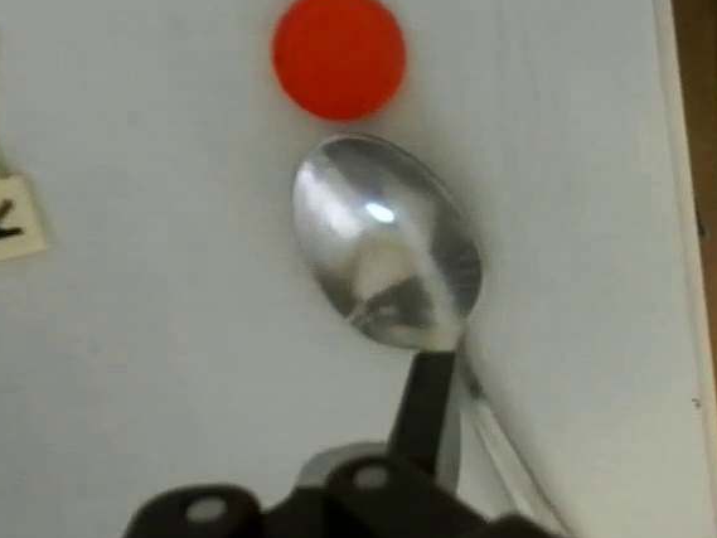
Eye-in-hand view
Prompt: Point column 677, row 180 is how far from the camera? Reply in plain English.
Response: From the viewpoint of this photo, point column 677, row 180 is 0.242 m away.

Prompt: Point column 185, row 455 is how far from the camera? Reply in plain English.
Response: From the viewpoint of this photo, point column 185, row 455 is 0.262 m away.

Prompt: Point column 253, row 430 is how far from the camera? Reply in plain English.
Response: From the viewpoint of this photo, point column 253, row 430 is 0.259 m away.

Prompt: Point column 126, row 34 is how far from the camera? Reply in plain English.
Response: From the viewpoint of this photo, point column 126, row 34 is 0.238 m away.

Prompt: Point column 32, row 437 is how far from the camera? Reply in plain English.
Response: From the viewpoint of this photo, point column 32, row 437 is 0.263 m away.

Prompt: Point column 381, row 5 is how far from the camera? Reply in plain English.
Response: From the viewpoint of this photo, point column 381, row 5 is 0.232 m away.

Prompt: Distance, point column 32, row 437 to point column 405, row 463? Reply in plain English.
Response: A string stretched from point column 32, row 437 to point column 405, row 463 would measure 0.170 m.

